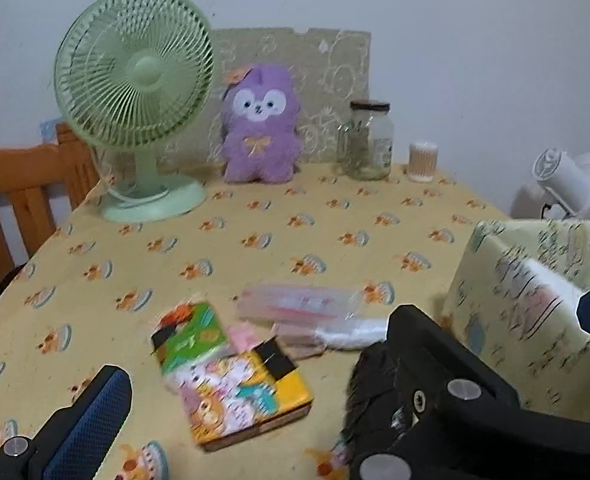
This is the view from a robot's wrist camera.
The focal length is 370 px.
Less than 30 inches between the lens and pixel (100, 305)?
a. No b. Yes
b.
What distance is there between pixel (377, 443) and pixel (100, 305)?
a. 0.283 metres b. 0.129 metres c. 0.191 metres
a.
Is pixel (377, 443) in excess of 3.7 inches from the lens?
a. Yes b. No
a.
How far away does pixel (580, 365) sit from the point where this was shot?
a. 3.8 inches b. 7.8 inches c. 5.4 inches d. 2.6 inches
c.
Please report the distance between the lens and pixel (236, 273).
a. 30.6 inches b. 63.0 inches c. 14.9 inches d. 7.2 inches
c.
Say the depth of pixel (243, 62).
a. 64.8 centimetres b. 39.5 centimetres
a.
